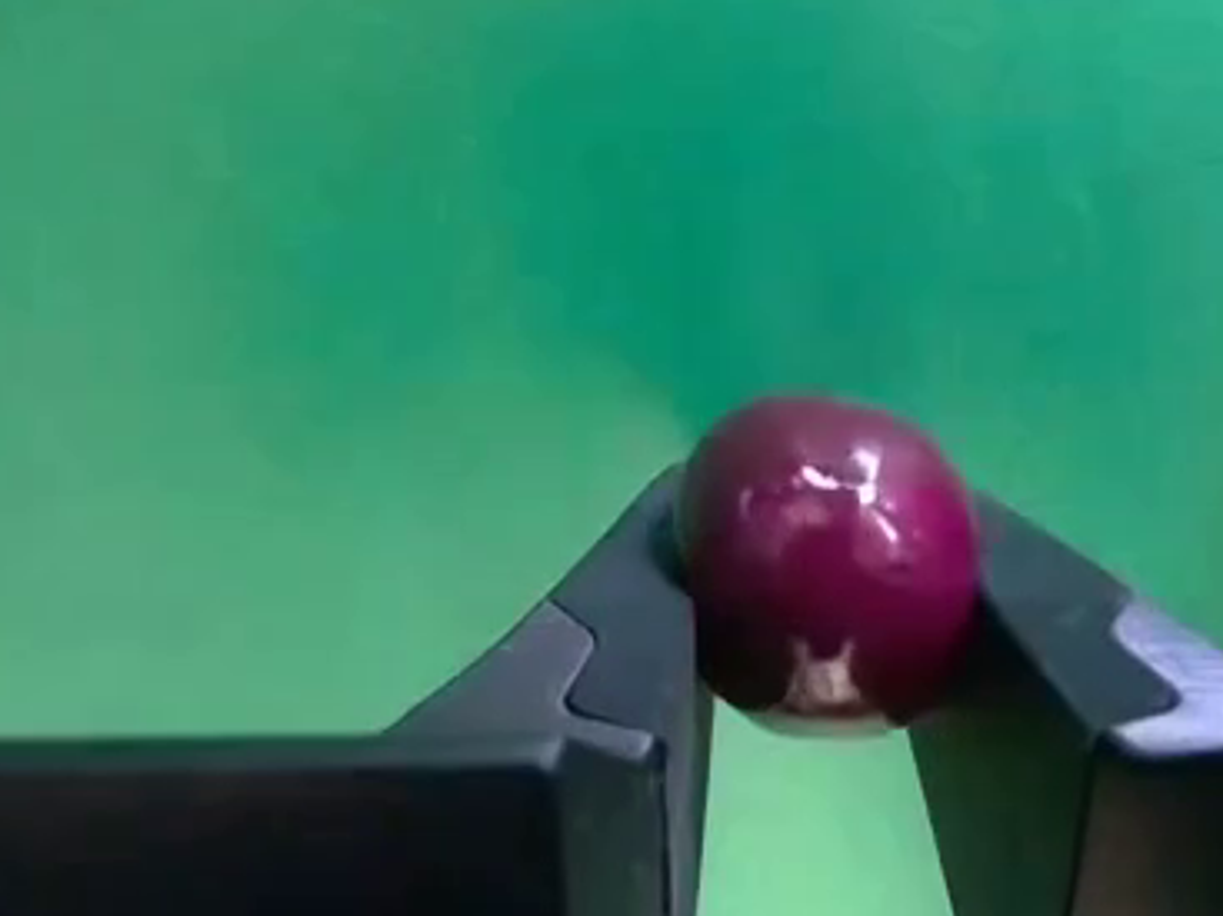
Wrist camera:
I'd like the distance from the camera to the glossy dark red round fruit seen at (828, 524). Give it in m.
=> Somewhere near 0.075 meters.
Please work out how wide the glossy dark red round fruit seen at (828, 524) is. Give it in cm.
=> My estimate is 2.1 centimeters.
